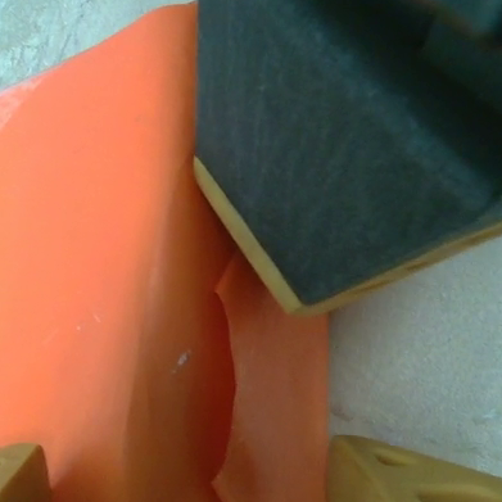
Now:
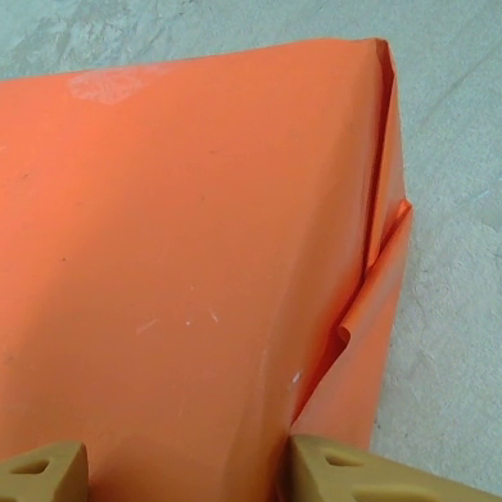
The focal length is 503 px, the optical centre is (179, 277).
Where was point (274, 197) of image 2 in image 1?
[103, 157]
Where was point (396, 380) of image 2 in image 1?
hidden
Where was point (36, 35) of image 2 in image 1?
out of view
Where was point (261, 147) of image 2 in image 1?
[90, 116]
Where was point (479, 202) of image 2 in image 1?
hidden
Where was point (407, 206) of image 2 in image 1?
hidden
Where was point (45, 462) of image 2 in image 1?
on the gripper
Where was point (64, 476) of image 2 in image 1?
on the gripper
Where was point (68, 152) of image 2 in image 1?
out of view
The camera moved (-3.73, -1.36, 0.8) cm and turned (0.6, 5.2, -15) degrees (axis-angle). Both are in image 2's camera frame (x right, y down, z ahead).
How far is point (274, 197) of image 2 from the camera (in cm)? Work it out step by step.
Match in image 1: (103, 157)
Lens distortion: small
Without the rotation = (103, 157) rotated by (-0.6, -5.2, 15) degrees = (90, 139)
Parallax in x = 90 − 274 = -184 px
Pixels from centre = 90 − 179 = -89 px
Depth = (focal length × move right − pixels from centre × move ahead) / parallax = (503 × (-3.73) − (-89) × 0.8) / (-184) = (-1876.19 − (-71.2)) / (-184) = -1804.99 / (-184) = 9.8 cm
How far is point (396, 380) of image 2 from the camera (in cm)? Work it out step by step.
Match in image 1: hidden, so can't triangulate
Estimated depth ≈ 14.2 cm
